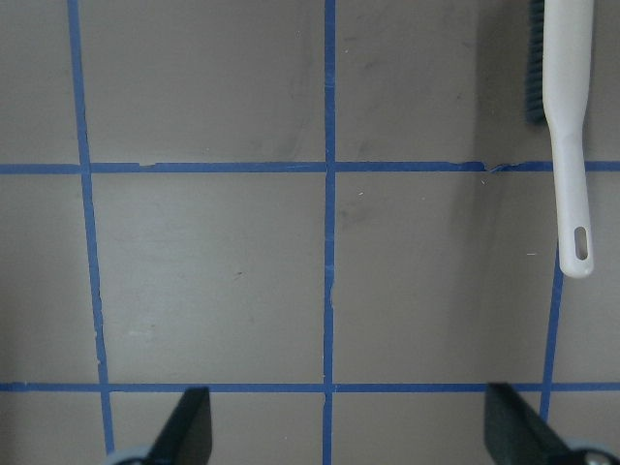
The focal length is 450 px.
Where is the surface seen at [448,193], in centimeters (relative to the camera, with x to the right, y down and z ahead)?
(13.3, -3.6, 45.1)

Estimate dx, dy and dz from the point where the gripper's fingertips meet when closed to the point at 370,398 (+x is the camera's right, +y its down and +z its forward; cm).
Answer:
(4.9, 12.6, 33.3)

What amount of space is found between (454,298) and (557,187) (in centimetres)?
15.2

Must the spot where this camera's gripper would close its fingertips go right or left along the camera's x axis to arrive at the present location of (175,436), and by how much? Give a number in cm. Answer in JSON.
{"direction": "left", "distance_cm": 4.6}

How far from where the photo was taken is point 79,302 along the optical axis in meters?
0.474

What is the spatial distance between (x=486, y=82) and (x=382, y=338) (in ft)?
0.915

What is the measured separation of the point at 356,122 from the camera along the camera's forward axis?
1.438ft

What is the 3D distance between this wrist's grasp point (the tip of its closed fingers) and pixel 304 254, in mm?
306

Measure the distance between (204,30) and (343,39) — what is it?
0.131 meters

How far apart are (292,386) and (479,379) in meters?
0.204

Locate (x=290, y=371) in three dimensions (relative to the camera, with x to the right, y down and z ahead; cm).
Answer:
(-2.8, 15.5, 48.7)

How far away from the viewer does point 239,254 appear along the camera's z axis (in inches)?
18.24

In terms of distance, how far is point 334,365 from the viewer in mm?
486

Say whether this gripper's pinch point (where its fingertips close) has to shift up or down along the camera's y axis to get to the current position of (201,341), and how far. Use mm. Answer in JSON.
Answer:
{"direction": "down", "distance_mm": 60}

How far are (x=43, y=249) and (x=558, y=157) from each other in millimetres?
506

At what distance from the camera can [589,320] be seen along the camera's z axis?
1.556ft

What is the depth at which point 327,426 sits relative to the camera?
49.9cm

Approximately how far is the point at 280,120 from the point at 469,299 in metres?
0.269

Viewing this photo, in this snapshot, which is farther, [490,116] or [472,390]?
[472,390]

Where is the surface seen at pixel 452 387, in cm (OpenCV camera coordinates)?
(15.0, 17.4, 49.0)

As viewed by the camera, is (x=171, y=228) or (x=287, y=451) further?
(x=287, y=451)

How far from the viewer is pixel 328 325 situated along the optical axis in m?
0.477

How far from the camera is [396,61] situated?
16.85 inches

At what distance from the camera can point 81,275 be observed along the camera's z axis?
0.468m

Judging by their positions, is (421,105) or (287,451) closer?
(421,105)
